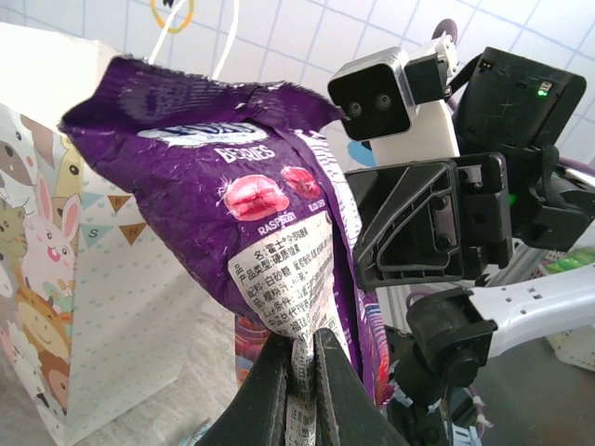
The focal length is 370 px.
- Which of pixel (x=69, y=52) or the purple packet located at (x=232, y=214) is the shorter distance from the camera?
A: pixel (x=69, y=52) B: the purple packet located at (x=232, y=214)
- B: the purple packet located at (x=232, y=214)
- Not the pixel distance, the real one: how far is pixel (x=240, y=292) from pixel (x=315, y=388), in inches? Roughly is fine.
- 1 in
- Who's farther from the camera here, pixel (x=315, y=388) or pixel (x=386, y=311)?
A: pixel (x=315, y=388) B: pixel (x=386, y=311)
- B: pixel (x=386, y=311)
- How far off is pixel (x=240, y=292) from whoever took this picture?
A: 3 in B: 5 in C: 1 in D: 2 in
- A: 3 in
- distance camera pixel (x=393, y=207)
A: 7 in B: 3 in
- A: 7 in
